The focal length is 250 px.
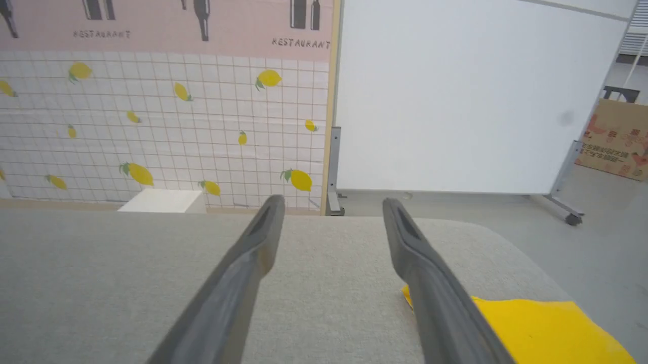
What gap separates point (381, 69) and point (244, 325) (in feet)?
3.405

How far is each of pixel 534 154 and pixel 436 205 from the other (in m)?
0.498

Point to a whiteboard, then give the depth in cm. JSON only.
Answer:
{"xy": [455, 95], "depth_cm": 101.4}

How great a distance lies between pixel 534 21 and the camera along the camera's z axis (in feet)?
2.959

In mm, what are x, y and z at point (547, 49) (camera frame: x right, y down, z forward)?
(875, -522, 946)

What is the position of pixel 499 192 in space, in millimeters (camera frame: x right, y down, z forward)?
(868, 54, 1226)

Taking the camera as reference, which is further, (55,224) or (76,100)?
(76,100)

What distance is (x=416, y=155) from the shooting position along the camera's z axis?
1.125 metres

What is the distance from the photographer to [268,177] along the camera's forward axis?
0.943m

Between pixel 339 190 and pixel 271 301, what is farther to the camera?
pixel 339 190

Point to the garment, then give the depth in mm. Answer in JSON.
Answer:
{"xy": [531, 328], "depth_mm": 253}

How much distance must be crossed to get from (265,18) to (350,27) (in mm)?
326

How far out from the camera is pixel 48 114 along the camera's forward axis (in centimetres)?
80.6

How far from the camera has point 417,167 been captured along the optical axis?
3.775 ft

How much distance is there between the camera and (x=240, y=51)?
0.758 m

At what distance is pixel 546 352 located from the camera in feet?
0.755

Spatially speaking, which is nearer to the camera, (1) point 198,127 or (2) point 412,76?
(1) point 198,127

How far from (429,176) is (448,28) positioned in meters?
0.602

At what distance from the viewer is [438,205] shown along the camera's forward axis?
1228 millimetres
